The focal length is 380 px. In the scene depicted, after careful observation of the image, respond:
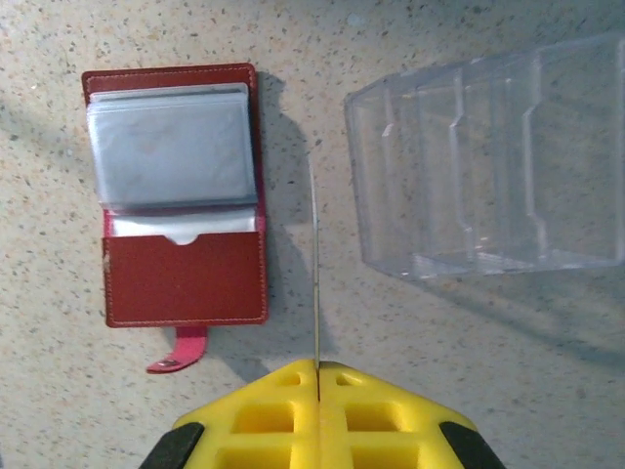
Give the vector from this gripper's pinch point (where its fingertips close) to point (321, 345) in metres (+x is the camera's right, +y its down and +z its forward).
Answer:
(0.004, 0.037, 0.164)

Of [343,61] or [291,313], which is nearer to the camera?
[343,61]

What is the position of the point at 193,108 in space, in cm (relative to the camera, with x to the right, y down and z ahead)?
(-7.0, -7.5, 22.1)

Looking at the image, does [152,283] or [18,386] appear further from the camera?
[18,386]

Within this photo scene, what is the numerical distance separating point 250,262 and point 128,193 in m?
0.084

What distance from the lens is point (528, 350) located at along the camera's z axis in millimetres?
252

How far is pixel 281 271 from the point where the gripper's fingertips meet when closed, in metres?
0.158

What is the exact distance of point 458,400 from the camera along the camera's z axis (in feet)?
0.854

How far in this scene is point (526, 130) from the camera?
229 mm

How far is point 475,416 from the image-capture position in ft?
0.861

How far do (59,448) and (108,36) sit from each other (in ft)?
0.943

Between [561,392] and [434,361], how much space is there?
0.295 ft

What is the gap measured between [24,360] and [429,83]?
327 millimetres

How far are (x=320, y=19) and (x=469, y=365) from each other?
0.783 feet

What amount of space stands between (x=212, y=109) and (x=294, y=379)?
0.183 meters

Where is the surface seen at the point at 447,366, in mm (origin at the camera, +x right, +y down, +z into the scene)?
(90, 87, 256)

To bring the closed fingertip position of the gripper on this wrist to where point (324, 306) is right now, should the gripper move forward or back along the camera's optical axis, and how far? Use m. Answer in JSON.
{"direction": "forward", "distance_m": 0.159}

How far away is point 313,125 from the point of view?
0.232m

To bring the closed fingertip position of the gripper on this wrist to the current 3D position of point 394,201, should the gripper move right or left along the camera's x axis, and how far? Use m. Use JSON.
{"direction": "right", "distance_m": 0.048}

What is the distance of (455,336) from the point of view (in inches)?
9.94

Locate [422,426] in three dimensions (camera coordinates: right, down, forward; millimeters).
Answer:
(17, 30, 61)

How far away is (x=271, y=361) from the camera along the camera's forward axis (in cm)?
26.0

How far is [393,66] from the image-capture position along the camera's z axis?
22.5 cm

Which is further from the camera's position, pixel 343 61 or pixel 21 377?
pixel 21 377

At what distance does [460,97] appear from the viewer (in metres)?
0.227
